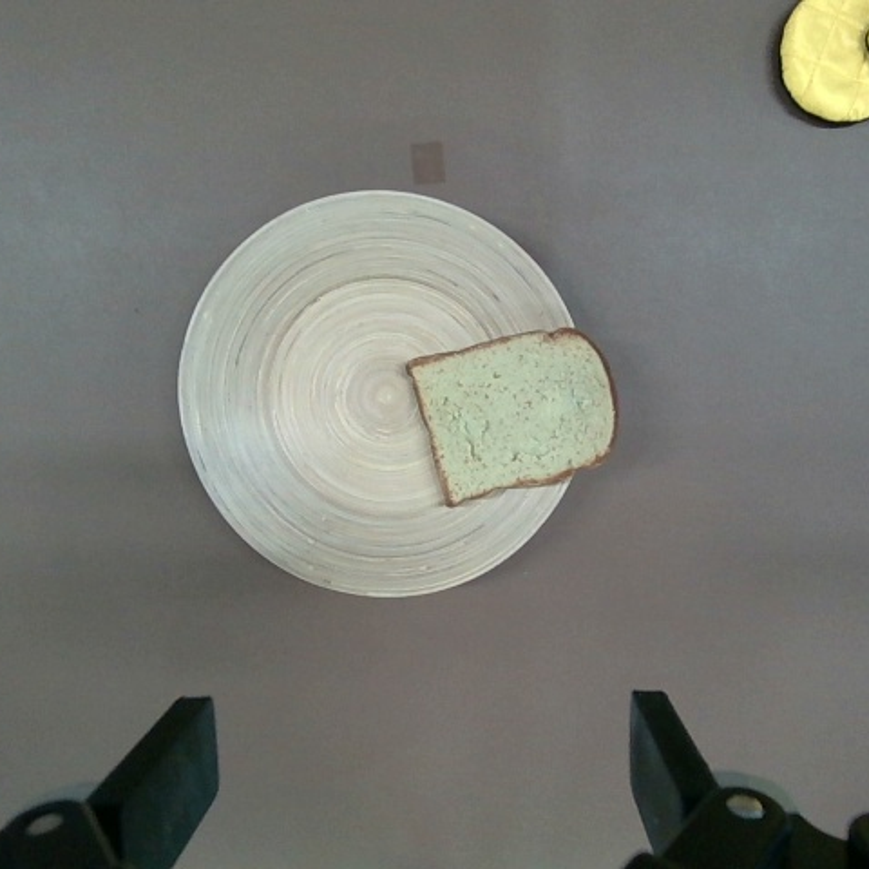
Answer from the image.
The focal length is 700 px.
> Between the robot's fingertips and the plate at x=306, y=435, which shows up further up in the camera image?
the plate at x=306, y=435
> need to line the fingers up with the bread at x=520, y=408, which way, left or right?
right
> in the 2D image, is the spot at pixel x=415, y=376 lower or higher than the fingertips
higher
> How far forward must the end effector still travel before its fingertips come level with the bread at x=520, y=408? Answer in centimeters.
35.1
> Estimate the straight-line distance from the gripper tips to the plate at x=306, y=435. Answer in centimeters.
40.9
